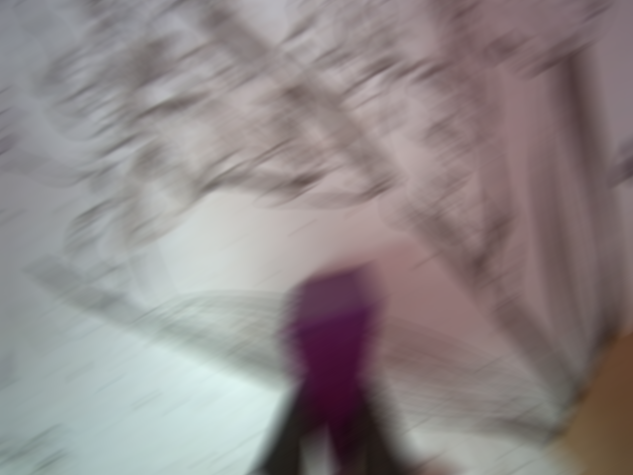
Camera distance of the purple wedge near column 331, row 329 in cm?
6.9
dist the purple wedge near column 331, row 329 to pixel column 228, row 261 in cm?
4.6
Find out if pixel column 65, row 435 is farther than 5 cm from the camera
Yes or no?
Yes
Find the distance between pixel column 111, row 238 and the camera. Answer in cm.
9.4
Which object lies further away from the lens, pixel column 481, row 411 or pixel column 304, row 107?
pixel column 481, row 411
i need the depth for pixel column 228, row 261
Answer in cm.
9.6
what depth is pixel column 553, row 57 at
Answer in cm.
8.7
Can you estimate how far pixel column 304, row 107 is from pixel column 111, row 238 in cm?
7.6
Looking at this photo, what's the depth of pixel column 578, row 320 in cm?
10.6
